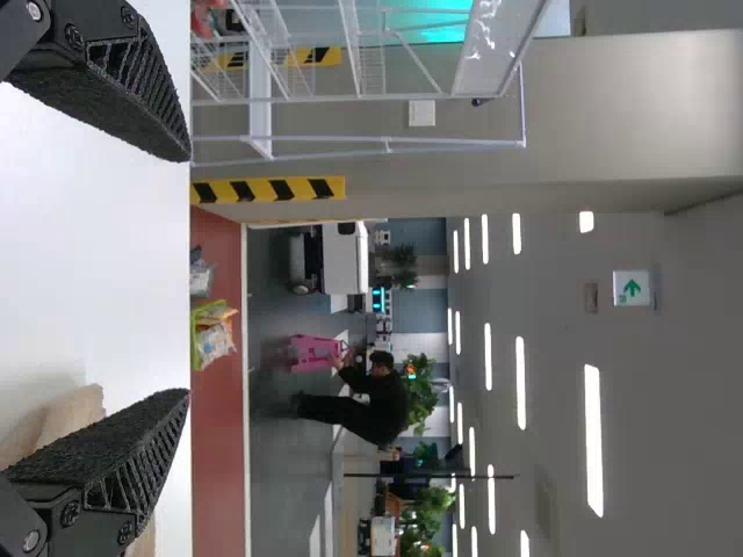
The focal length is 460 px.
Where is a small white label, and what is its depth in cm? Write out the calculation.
Location: (633, 287)
Edges: (613, 287), (651, 287)
Apparent size = 651 - 613 = 38 px
Real size: about 23.7 cm
Distance = focal length * real size / apparent size = 460 * 23.7 / 38 = 286.9 cm
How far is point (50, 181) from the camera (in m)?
0.332
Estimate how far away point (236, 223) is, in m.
2.919
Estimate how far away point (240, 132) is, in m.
2.157
